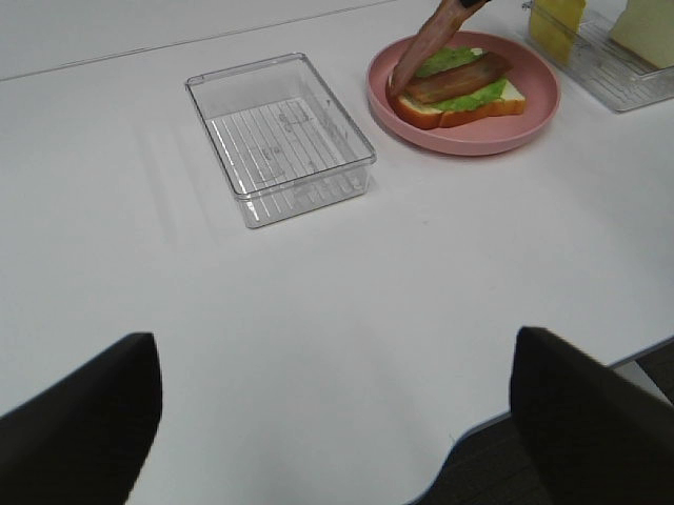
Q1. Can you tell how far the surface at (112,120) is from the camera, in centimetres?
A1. 57.2

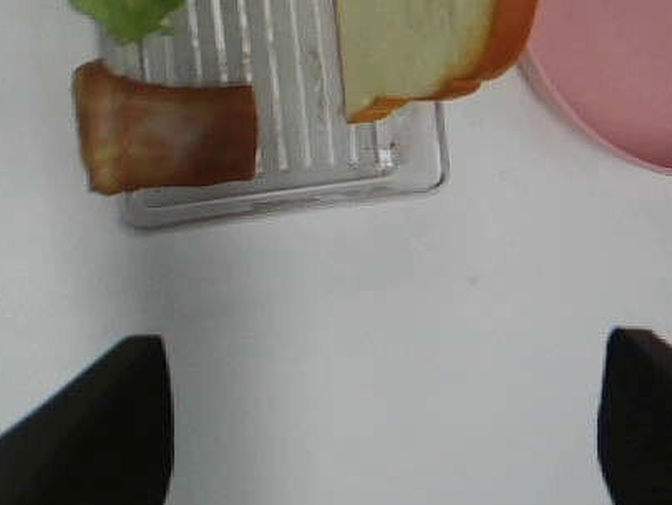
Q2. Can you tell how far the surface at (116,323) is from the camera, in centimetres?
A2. 35.9

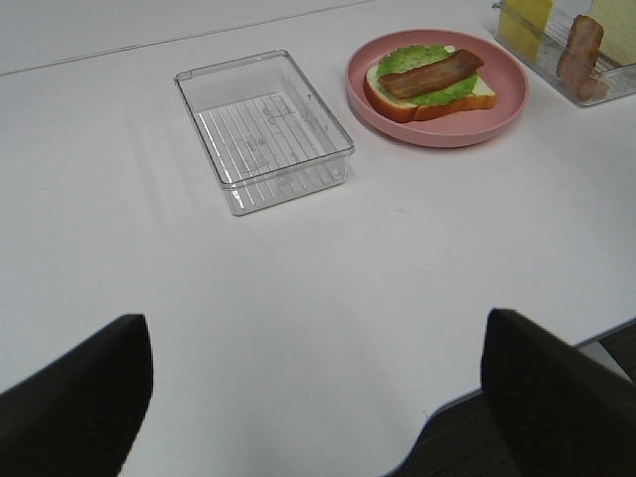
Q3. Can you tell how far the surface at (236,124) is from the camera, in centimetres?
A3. 56.1

